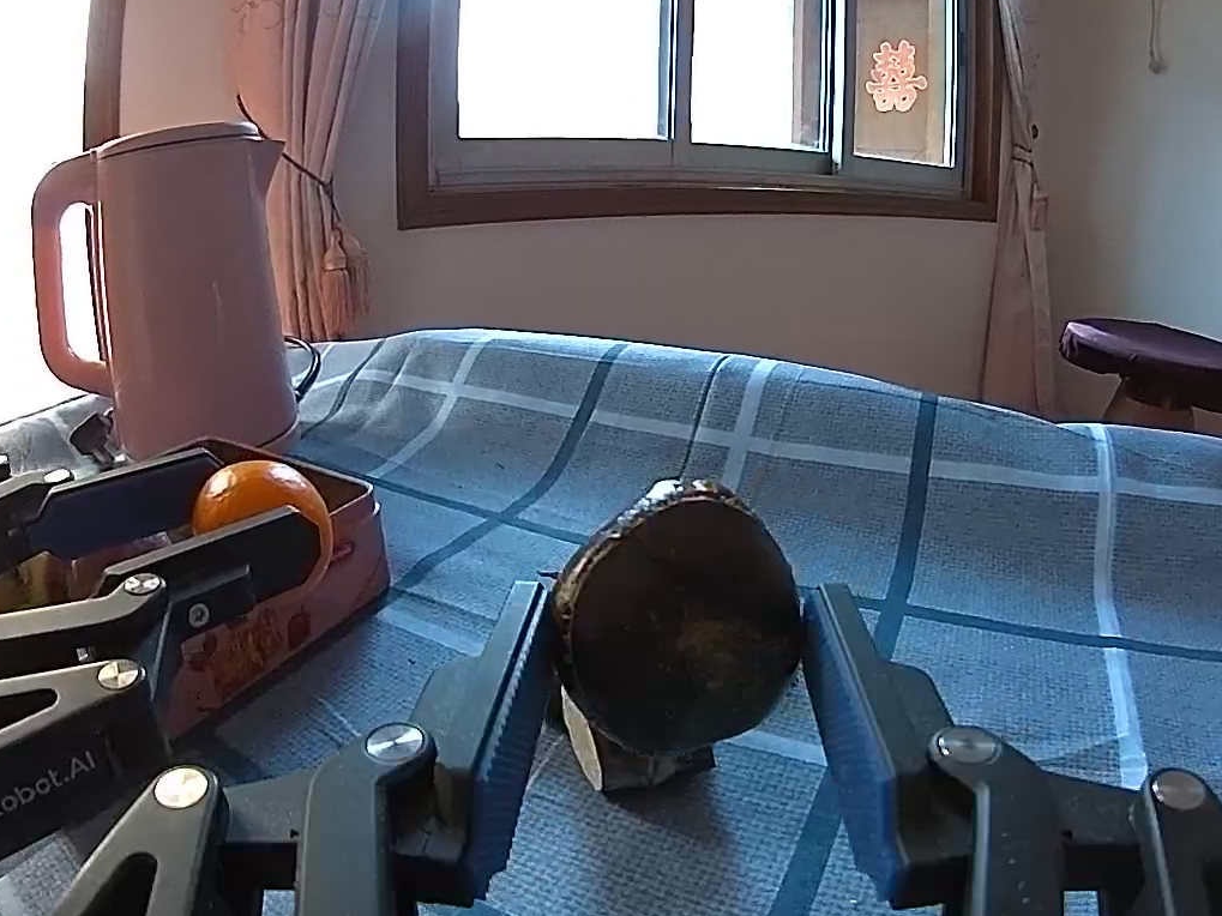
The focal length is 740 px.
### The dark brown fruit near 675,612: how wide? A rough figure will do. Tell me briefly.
Close to 41 mm.

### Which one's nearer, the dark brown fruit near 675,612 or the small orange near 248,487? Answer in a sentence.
I'd say the dark brown fruit.

